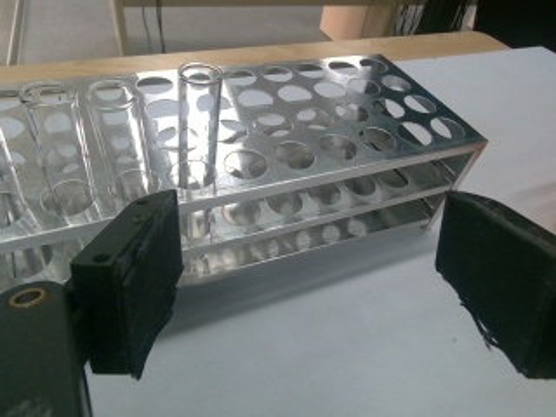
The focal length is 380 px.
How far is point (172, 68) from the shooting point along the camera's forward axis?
397 mm

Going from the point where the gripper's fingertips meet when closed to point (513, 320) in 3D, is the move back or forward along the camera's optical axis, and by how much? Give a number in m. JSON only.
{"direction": "back", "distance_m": 0.037}

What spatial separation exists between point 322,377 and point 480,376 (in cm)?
8.1

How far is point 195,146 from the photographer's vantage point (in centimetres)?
16.6

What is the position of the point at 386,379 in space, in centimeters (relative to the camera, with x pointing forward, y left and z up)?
(18.1, -5.2, -8.2)

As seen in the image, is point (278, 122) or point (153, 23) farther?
point (153, 23)

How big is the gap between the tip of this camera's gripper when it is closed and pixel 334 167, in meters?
0.064

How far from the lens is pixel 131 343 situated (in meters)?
0.068

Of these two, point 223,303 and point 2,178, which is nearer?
point 2,178

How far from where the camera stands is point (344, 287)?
0.214 meters

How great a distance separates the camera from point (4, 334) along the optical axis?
0.054 meters

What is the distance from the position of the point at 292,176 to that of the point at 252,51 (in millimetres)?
337

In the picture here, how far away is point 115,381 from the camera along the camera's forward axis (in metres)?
0.163

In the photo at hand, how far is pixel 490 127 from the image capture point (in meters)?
0.357

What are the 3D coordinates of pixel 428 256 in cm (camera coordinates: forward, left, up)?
(23.8, -9.4, -3.0)

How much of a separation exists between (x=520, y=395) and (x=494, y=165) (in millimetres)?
191

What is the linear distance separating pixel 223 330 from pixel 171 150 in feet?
0.299

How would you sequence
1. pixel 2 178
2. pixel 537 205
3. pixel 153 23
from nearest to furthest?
pixel 2 178 → pixel 537 205 → pixel 153 23

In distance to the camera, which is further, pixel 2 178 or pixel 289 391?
pixel 289 391

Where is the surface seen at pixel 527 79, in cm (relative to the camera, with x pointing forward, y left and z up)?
(44.2, -29.0, 15.1)

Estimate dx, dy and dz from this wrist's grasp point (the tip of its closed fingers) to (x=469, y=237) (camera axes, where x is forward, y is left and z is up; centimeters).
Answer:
(-2.4, -3.7, -0.5)

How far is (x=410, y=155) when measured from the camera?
0.185 meters

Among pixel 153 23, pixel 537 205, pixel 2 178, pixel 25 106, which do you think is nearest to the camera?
pixel 2 178

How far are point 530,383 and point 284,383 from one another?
12.5 cm

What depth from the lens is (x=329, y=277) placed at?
0.217m

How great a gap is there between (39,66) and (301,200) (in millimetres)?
338

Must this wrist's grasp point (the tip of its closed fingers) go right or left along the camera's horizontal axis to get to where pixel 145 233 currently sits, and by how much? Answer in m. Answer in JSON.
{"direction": "left", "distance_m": 0.035}
